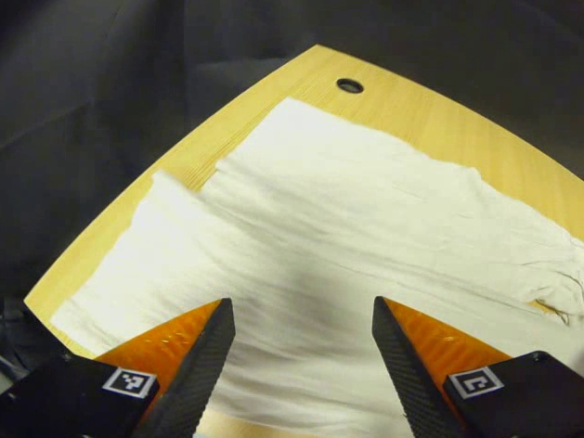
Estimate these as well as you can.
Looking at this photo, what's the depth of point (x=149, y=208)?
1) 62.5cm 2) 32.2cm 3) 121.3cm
2

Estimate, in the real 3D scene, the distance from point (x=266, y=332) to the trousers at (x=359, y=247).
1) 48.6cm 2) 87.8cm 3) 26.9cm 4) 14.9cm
4

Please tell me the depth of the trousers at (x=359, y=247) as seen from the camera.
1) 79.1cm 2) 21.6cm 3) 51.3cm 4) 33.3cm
4

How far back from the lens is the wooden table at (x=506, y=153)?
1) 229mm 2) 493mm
2

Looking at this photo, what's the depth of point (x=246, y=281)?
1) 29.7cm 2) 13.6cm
1

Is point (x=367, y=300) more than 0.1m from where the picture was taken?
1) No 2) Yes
2

